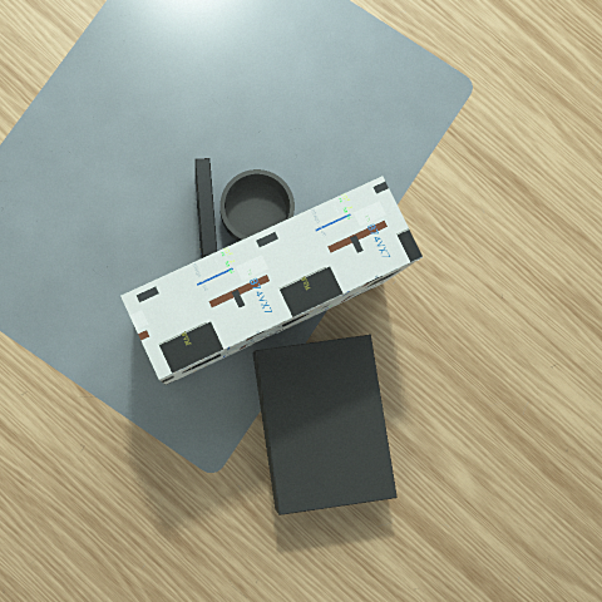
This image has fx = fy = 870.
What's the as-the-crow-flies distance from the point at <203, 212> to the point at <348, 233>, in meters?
0.112
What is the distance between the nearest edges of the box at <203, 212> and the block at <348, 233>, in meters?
0.008
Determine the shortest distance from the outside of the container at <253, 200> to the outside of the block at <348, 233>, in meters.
0.005
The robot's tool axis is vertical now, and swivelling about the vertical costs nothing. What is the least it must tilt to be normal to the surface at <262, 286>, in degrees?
0
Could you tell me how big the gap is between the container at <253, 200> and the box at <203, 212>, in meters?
0.005
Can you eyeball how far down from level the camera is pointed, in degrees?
80
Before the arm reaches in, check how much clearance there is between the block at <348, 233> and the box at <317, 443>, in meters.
0.006
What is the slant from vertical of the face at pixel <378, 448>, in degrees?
90
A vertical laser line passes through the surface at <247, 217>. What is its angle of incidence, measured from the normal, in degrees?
0
